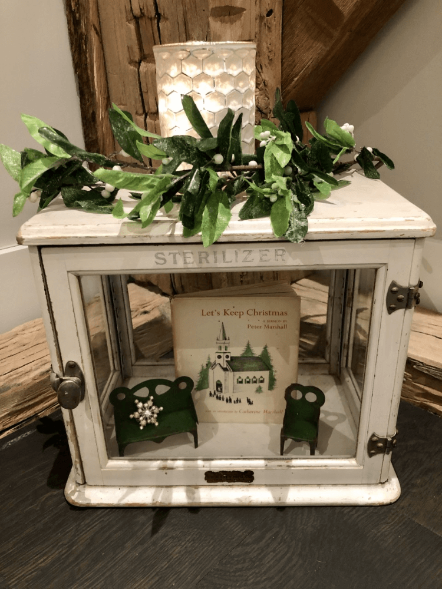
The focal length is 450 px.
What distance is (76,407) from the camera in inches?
26.4

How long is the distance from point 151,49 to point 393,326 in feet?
2.26

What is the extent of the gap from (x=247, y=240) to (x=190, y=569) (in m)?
0.48

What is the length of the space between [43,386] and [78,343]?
0.34 metres

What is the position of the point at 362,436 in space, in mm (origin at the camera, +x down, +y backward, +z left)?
(221, -701, -220)

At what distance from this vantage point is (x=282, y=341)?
30.5 inches

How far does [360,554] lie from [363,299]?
38 cm

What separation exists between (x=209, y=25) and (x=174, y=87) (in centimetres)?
26

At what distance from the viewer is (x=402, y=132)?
0.99m

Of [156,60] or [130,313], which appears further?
[130,313]

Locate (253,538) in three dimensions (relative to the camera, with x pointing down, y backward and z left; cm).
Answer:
(37, -69, -5)

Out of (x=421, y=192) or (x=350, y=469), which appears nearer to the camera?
(x=350, y=469)

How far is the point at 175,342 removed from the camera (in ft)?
2.61

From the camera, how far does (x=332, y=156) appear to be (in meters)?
0.78

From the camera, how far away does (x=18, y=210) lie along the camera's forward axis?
60 centimetres

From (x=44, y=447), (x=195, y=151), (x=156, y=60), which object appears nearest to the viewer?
(x=195, y=151)

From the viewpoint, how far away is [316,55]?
89cm

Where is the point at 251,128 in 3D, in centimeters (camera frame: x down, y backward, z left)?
(-26, -70, -5)

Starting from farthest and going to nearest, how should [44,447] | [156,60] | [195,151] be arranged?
1. [44,447]
2. [156,60]
3. [195,151]

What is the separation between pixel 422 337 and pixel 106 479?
2.24 ft

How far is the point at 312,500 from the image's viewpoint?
0.73m

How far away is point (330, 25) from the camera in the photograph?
0.85 m

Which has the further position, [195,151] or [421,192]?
[421,192]
